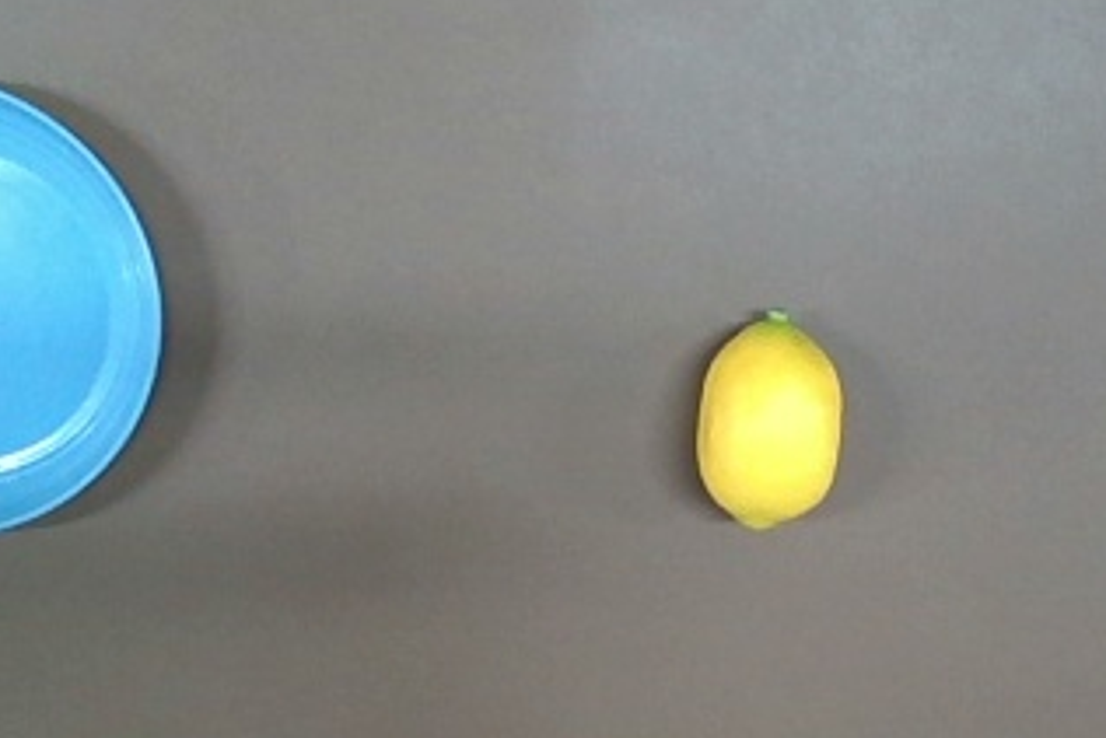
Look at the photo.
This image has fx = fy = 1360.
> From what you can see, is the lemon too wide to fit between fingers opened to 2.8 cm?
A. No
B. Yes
B
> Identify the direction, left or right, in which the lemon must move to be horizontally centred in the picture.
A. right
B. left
B
